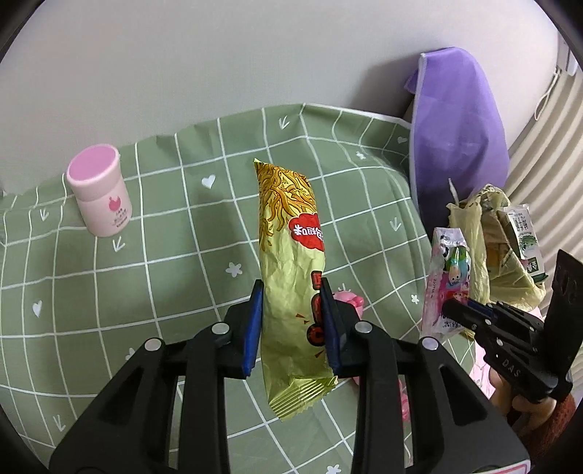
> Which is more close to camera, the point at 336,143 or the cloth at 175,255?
cloth at 175,255
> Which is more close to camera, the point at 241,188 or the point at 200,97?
point at 200,97
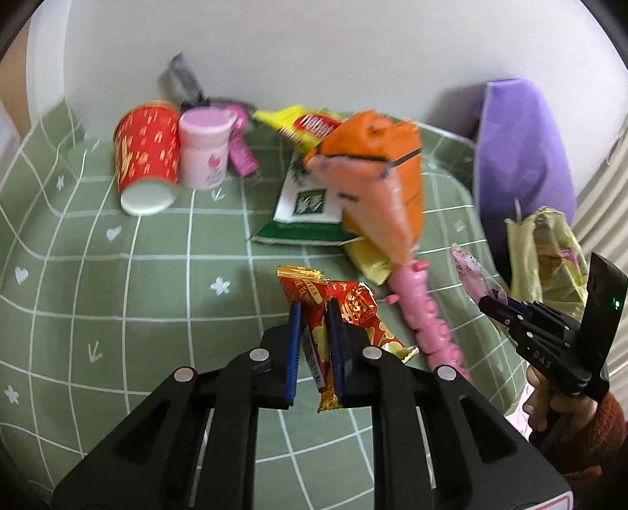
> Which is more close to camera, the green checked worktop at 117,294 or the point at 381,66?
green checked worktop at 117,294
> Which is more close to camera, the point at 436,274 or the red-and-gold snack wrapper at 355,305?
red-and-gold snack wrapper at 355,305
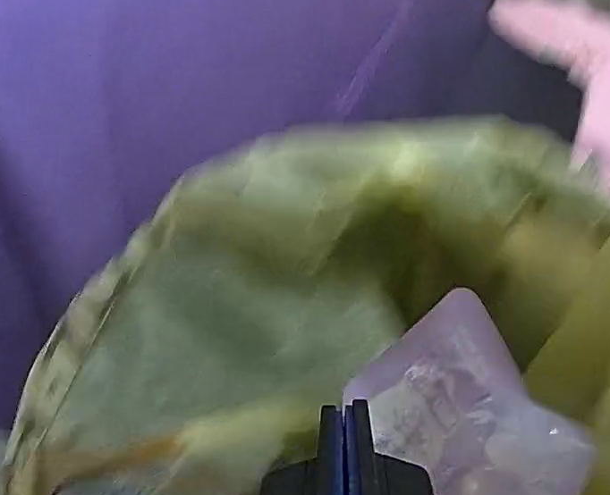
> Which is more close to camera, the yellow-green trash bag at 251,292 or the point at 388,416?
point at 388,416
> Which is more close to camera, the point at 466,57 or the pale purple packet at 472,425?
pale purple packet at 472,425
